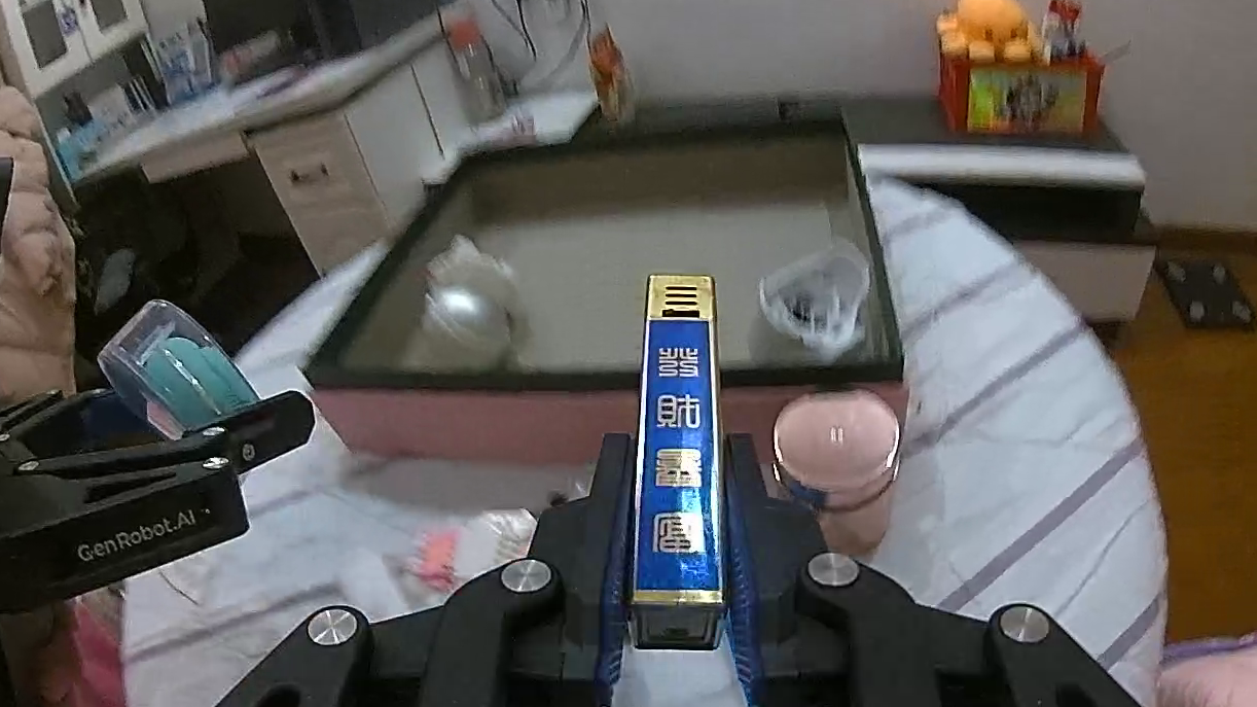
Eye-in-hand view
### Which direction, right or left as seen by the camera, moves the silver ball horizontally farther from the pink jar?
Left.

### Scanning the image left to right, which of the silver ball or the pink jar would the arm reach last?
The pink jar.

